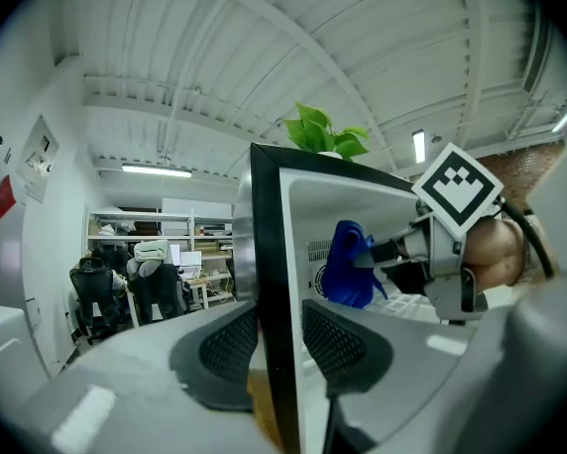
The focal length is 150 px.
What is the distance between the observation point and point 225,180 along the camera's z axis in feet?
11.345

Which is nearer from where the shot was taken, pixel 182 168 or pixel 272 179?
pixel 272 179

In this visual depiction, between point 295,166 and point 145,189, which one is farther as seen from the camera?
point 145,189

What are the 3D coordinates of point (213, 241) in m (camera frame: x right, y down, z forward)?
(-1.515, 0.317, 3.053)

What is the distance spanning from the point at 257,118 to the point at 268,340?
2423mm

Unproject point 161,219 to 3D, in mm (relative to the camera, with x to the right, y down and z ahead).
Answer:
(-2553, -150, 2587)

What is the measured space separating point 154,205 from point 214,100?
3434 mm

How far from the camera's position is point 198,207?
3605mm

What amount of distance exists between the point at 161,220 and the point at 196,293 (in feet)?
5.674

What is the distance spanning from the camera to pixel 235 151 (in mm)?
2530

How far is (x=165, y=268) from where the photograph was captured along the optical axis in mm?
1113

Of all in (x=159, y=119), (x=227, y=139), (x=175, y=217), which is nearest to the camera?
(x=159, y=119)

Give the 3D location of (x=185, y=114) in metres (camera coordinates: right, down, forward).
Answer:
(-1.252, -1.462, 1.441)

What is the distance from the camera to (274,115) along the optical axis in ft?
5.963

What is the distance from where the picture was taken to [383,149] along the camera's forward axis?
2.367m

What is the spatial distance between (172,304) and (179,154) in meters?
2.579

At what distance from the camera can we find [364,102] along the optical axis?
143.2 centimetres

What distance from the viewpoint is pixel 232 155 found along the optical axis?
8.649 feet

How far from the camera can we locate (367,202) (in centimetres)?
20.0

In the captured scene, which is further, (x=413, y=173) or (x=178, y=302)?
(x=413, y=173)

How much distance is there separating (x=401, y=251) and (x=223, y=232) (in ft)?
11.747

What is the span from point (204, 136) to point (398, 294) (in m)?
2.811

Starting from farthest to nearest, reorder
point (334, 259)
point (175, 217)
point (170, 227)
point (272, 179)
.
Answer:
point (170, 227), point (175, 217), point (334, 259), point (272, 179)
